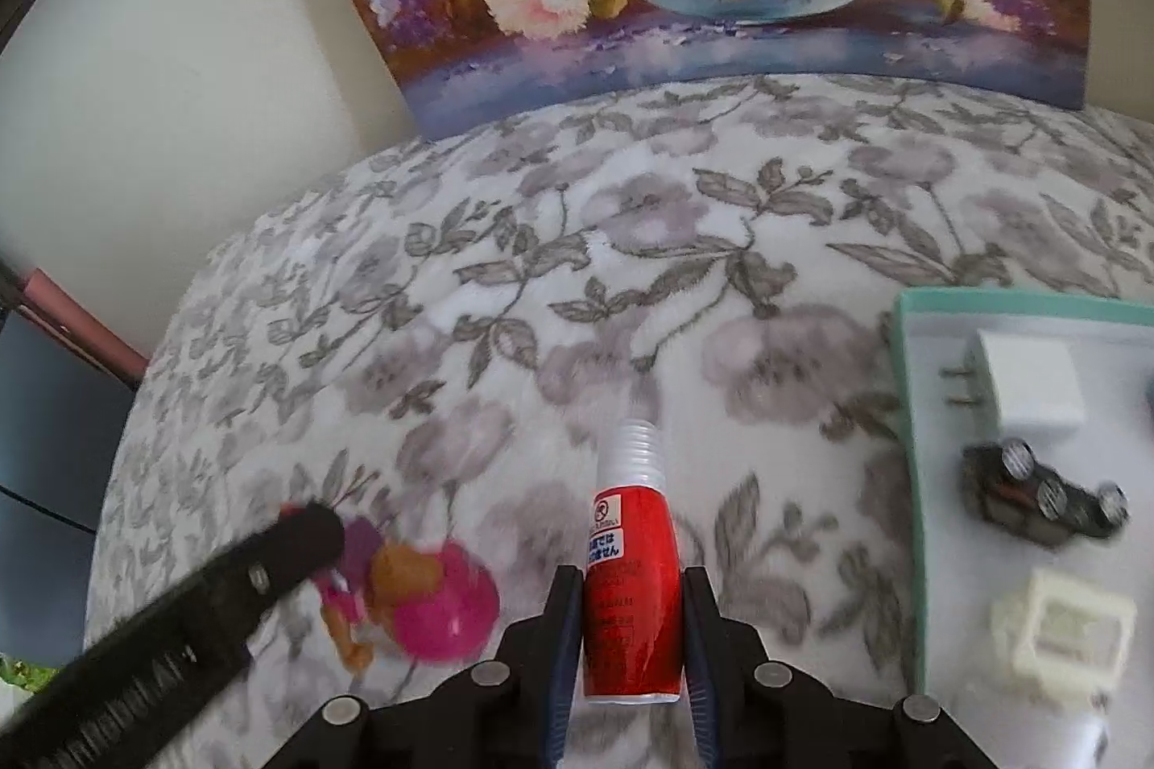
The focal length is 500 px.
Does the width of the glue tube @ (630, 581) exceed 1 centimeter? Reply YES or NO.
YES
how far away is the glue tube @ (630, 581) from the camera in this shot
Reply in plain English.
The distance between the lens and the glue tube @ (630, 581) is 10.9 centimeters.
